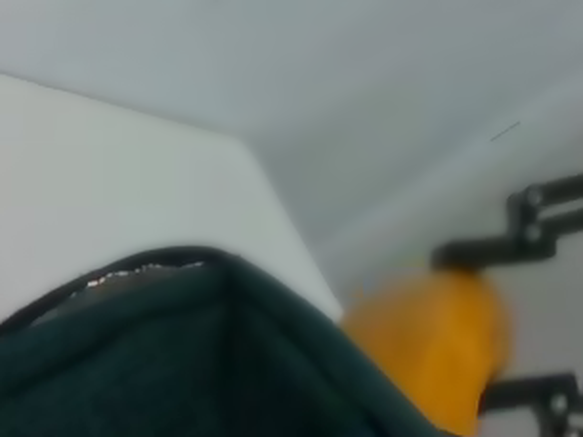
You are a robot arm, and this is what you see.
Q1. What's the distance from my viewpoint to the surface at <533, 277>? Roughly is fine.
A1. approx. 1583 mm

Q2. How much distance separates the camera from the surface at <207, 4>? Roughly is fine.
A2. approx. 666 mm

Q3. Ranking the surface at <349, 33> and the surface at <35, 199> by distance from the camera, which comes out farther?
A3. the surface at <349, 33>

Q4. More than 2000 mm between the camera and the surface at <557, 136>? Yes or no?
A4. no

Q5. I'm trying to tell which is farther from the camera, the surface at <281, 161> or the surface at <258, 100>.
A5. the surface at <281, 161>

